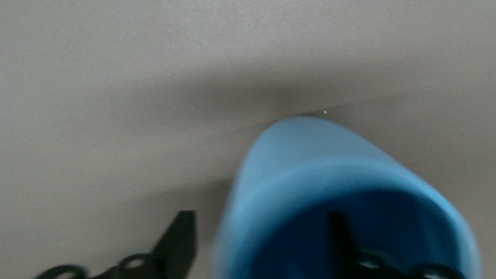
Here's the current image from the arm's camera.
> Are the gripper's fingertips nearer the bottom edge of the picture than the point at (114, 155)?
yes
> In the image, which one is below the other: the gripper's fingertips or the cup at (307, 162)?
the gripper's fingertips
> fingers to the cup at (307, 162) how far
~4.9 cm
